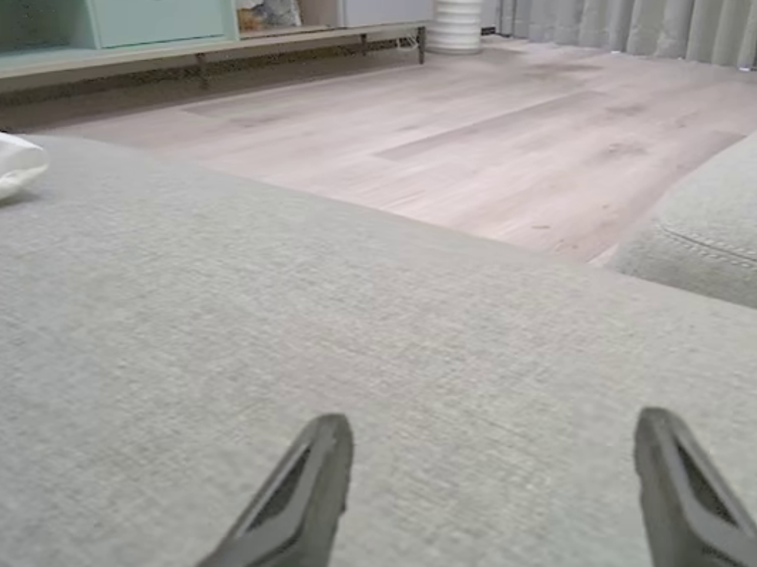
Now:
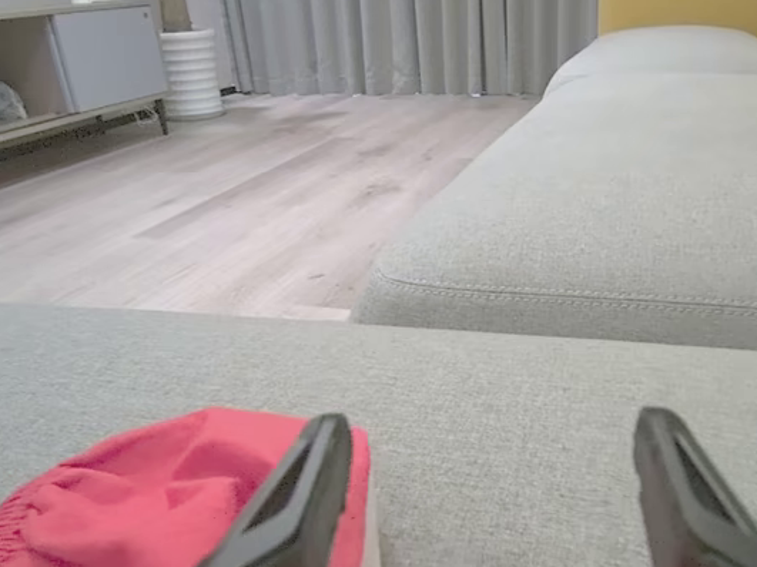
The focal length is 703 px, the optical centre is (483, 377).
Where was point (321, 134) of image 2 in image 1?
[572, 85]
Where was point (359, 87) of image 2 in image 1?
[620, 44]
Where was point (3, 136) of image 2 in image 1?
[276, 38]
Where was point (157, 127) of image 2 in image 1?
[415, 55]
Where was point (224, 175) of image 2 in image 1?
[468, 110]
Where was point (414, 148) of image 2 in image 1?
[668, 113]
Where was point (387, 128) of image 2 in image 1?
[642, 89]
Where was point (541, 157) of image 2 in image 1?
out of view
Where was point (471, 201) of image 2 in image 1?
out of view
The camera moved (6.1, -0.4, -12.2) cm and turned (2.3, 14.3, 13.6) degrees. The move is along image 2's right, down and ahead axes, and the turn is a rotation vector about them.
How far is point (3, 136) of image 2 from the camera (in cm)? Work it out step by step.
Same point in image 1: (276, 38)
Lens distortion: too large to triangulate
Depth by eye ≈ 218.0 cm
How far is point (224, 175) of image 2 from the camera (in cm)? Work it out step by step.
Same point in image 1: (468, 110)
Lens distortion: small
With the camera's turn undone = (468, 110) rotated by (-2.3, -14.3, -13.6) degrees = (228, 162)
Parallax in y = 162 - 175 = -13 px
Pixels from centre = 162 - 377 = -215 px
Depth = (focal length · move down - pixels from centre · move ahead) / parallax = (703 · (-0.4) - (-215) · (-12.2)) / (-13) = (-281.2 - 2623) / (-13) = -2904.2 / (-13) = 223.4 cm
